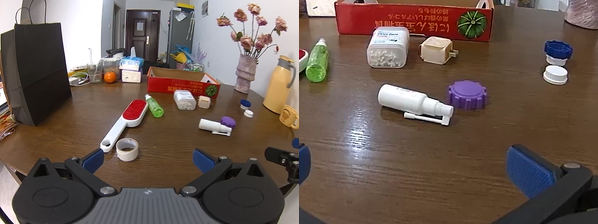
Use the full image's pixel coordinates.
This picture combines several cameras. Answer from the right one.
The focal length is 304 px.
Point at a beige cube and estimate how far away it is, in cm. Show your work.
Position in the image: (436, 50)
Endpoints: (420, 48), (456, 53)
Apparent span = sqrt((456 - 420)^2 + (53 - 48)^2) = 36 px
Actual span: about 6.1 cm
Depth = focal length * actual span / apparent span = 304 * 6.1 / 36 = 51.5 cm
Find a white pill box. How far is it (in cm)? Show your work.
Position in the image: (389, 48)
Endpoints: (367, 47), (408, 47)
Apparent span = 408 - 367 = 41 px
Actual span: about 6.6 cm
Depth = focal length * actual span / apparent span = 304 * 6.6 / 41 = 48.9 cm
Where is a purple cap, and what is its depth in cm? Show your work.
Position in the image: (467, 95)
Endpoints: (448, 94), (487, 96)
Apparent span = sqrt((487 - 448)^2 + (96 - 94)^2) = 39 px
Actual span: about 5.1 cm
Depth = focal length * actual span / apparent span = 304 * 5.1 / 39 = 39.8 cm
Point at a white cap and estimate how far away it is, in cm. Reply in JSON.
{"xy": [555, 74], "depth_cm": 43.9}
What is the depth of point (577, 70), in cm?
48.5
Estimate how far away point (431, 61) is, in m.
0.509
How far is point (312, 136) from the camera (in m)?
0.344
